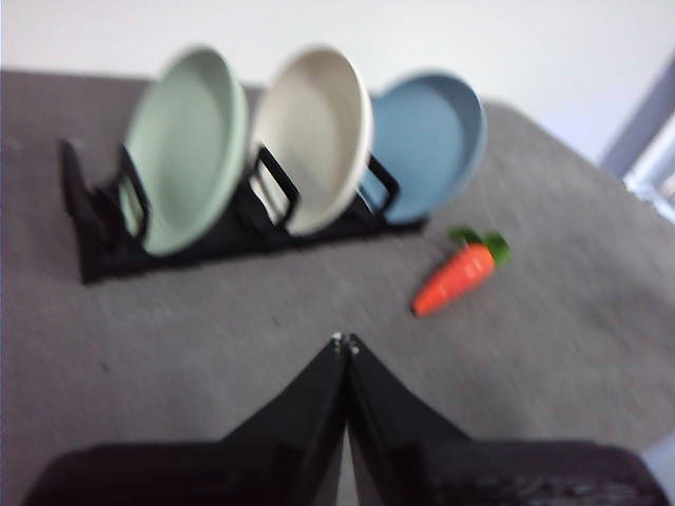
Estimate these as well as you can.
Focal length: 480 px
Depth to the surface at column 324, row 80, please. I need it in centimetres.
50.4 cm.

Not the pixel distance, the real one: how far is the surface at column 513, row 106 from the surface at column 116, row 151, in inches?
36.5 in.

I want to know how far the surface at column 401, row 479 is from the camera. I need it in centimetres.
6.6 cm.

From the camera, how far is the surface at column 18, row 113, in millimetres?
589 mm.

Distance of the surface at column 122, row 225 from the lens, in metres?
0.462 m.

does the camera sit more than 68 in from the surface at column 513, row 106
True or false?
False.

